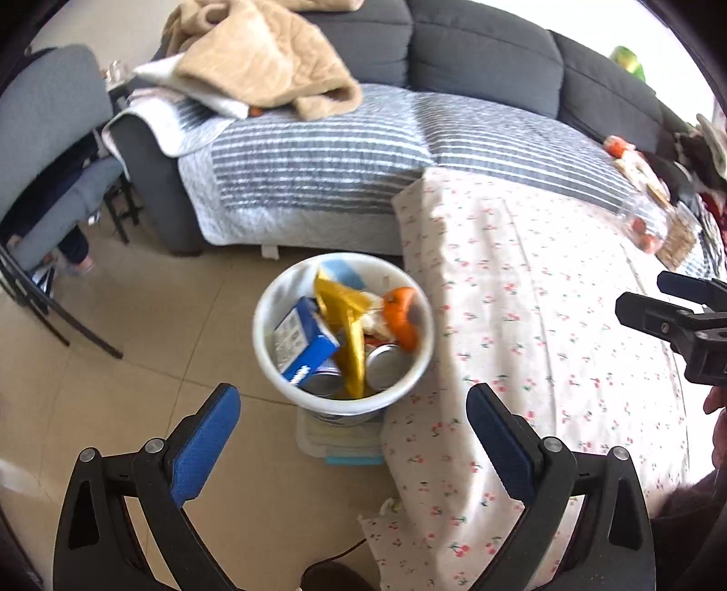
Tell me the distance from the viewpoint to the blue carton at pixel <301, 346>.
24.6 centimeters, roughly.
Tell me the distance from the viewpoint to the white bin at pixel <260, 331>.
26.3 centimeters, roughly.
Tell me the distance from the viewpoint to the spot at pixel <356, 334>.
25.0 centimeters, roughly.
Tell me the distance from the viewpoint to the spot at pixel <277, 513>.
39.3 centimeters, roughly.
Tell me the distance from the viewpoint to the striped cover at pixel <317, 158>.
46.1 centimeters, roughly.
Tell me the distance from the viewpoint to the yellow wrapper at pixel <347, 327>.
24.9 centimeters, roughly.
